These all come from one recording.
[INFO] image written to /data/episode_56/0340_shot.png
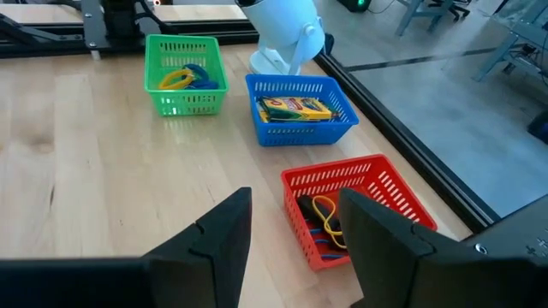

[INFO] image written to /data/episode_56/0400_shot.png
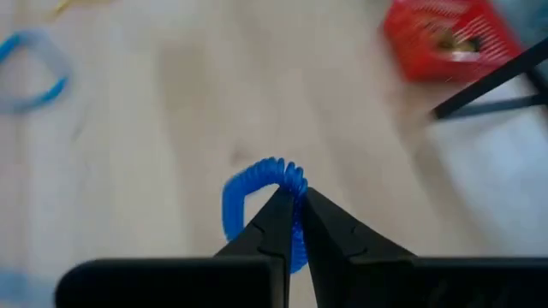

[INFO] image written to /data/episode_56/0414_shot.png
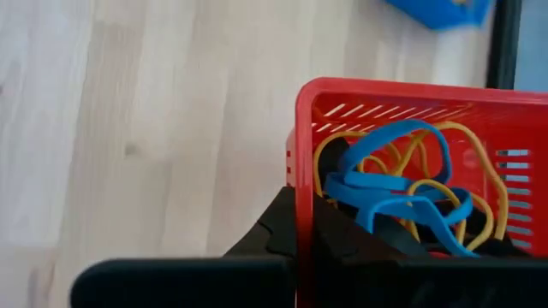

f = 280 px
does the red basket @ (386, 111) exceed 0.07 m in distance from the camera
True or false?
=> true
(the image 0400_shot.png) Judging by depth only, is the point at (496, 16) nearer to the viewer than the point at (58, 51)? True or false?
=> false
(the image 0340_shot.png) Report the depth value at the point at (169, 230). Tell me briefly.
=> Somewhere near 0.307 m.
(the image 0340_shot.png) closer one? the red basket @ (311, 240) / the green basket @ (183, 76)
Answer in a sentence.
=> The red basket is closer to the camera.
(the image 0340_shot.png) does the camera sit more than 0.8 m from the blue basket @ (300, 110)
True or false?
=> false
